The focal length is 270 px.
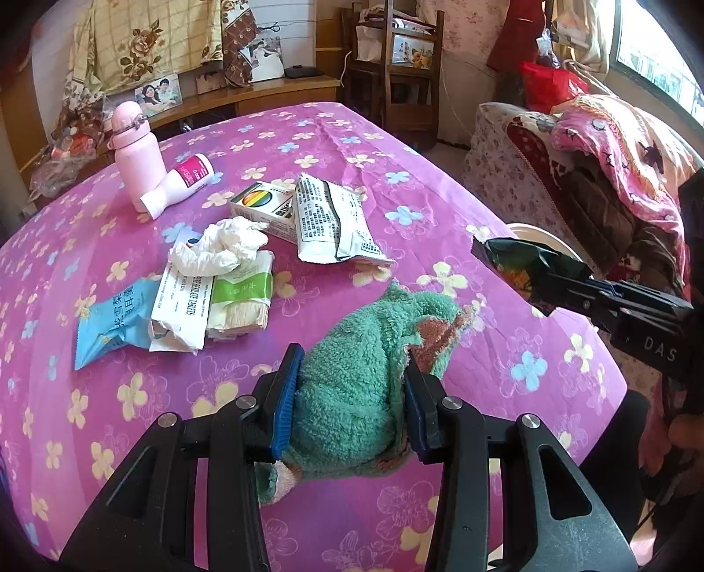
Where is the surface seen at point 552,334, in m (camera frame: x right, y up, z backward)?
(0.202, -0.046, -0.211)

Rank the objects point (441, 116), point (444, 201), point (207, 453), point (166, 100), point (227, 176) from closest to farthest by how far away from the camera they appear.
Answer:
point (207, 453) → point (444, 201) → point (227, 176) → point (166, 100) → point (441, 116)

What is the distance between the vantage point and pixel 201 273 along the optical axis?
0.189 metres

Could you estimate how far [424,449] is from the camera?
0.205ft

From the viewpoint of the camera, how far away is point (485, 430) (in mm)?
61

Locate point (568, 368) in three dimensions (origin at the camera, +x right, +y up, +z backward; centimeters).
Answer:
(21.1, -7.7, -18.7)

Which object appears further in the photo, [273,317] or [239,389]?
[273,317]

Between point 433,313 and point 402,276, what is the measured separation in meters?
0.123

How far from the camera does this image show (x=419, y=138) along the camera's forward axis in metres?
1.346

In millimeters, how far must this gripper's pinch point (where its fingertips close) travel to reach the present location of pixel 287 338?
88

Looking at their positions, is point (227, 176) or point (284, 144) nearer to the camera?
point (227, 176)

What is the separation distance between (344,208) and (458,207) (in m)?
0.164

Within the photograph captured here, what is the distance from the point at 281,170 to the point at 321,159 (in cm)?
6.7

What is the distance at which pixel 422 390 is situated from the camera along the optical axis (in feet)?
0.274

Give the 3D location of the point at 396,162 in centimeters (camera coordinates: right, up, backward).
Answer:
(7.7, 20.0, -39.5)

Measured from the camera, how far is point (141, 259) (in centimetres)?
25.1

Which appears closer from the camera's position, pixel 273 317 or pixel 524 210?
pixel 273 317

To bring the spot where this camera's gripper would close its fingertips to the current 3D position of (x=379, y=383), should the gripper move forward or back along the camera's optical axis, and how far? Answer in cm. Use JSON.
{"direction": "back", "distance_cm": 3.3}

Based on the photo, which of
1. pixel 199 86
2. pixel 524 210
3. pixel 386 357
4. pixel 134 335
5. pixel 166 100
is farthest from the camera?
pixel 199 86

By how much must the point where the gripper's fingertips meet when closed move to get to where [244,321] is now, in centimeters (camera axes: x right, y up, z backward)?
(-7.7, 1.0, -6.0)

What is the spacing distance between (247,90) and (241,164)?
1067 millimetres

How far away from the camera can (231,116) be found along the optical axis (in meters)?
1.085

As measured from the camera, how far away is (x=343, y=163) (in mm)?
381

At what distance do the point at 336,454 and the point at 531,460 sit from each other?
63 mm

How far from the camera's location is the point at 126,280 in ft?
0.757

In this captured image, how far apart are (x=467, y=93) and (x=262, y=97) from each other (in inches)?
46.27

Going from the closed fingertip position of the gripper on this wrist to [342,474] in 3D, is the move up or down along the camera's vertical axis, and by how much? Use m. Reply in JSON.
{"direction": "down", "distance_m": 0.038}
